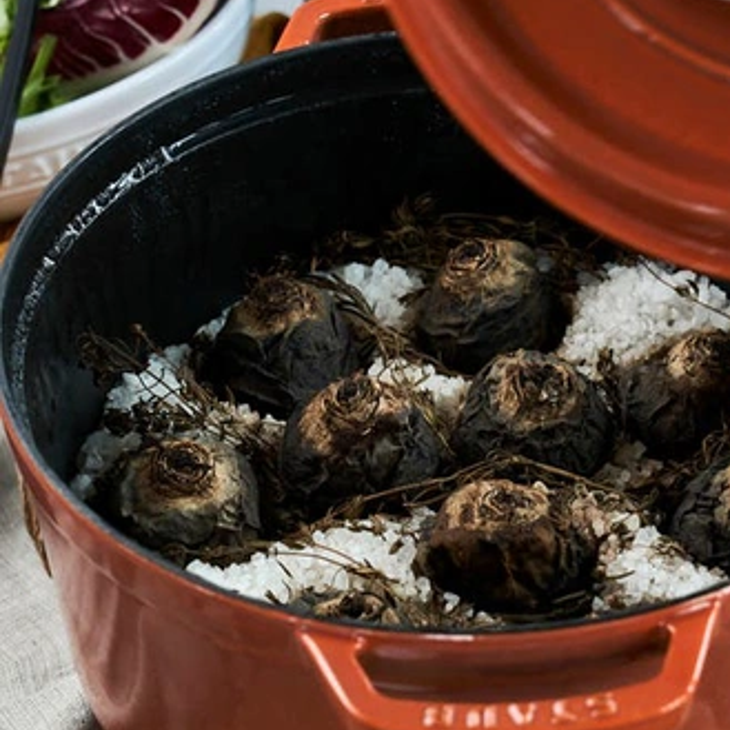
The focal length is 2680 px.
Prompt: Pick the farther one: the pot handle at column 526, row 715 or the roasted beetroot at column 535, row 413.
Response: the roasted beetroot

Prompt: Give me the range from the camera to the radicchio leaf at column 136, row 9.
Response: 1174 millimeters

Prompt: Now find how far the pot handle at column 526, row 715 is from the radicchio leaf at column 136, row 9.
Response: 537 millimeters

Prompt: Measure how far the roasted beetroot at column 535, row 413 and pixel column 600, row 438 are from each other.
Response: 26 millimeters

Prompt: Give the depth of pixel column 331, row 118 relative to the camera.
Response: 937 millimeters

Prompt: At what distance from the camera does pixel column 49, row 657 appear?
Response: 954 millimeters

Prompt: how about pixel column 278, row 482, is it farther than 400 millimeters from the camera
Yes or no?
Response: yes

